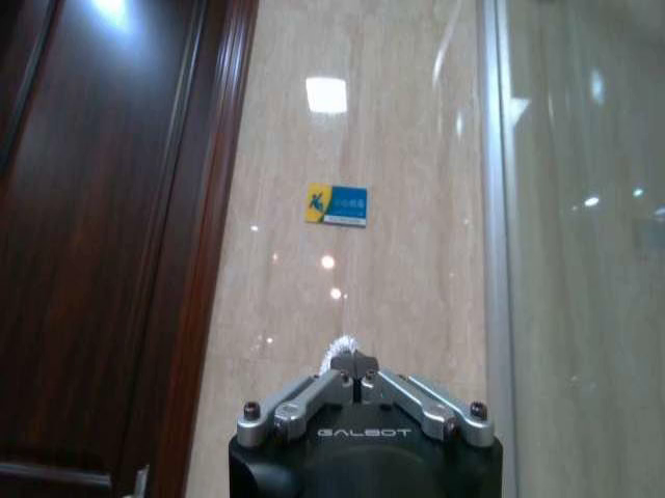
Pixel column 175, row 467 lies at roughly 554 mm from the camera.
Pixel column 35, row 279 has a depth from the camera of 760 mm.
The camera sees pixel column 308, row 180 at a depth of 688 mm.
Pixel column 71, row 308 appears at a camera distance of 742 mm.
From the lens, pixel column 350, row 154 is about 698 mm away.
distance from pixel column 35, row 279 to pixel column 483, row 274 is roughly 972 mm
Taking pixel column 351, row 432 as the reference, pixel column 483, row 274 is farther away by 502 mm.
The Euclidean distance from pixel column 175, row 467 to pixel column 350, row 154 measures 537 mm.
